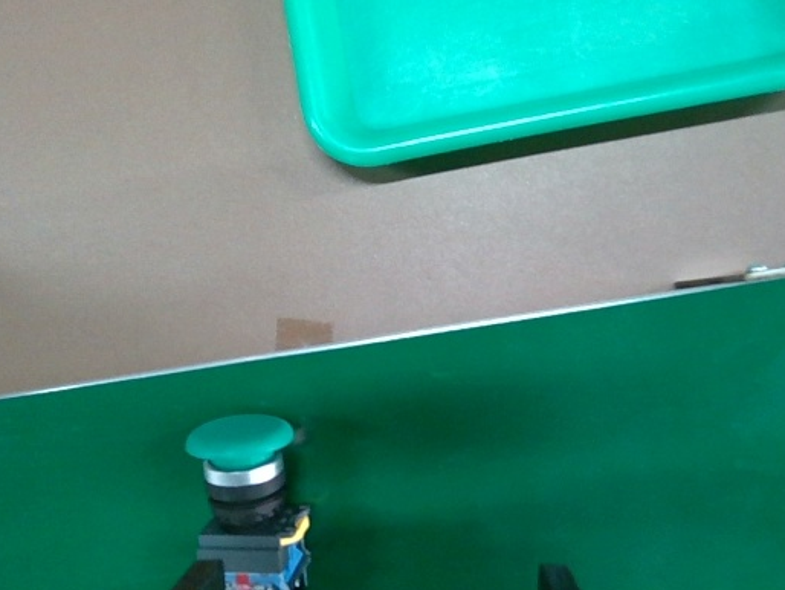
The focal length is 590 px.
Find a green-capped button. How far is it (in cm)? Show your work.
Pixel: (235, 442)
Edges: (187, 442), (290, 442)
Span in the image = 290 - 187 = 103 px
True span ≈ 3.9 cm
Depth = focal length * true span / span in the image = 590 * 3.9 / 103 = 22.3 cm
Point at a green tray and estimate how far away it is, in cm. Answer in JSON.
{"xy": [402, 80], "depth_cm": 28.4}
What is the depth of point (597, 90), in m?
0.272
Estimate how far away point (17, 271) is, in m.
0.313
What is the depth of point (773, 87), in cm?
25.2
